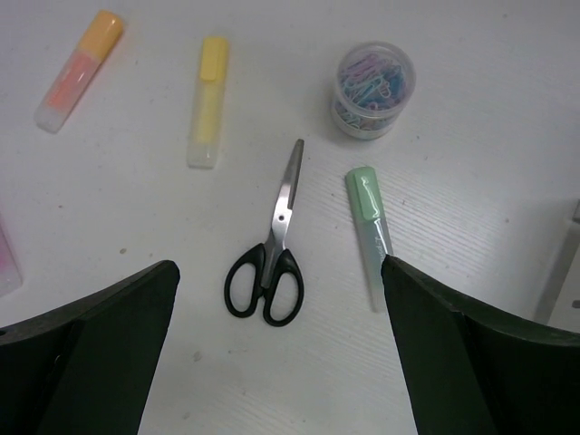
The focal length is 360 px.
How far does the yellow highlighter located at (206, 122) lie from the point of view of this shot? A rough figure will do. Tell me briefly.
30 centimetres, roughly.
What is the maximum extent of the yellow highlighter located at (206, 122)? A rough figure will do. Tell me briefly.
Somewhere around 12 centimetres.
The yellow highlighter located at (206, 122) less wide than 5 centimetres? True or false?
True.
What depth does the camera see the green highlighter located at (363, 190) at? A rough figure will do. Answer in a sentence.
The camera is 29 centimetres from the green highlighter located at (363, 190).
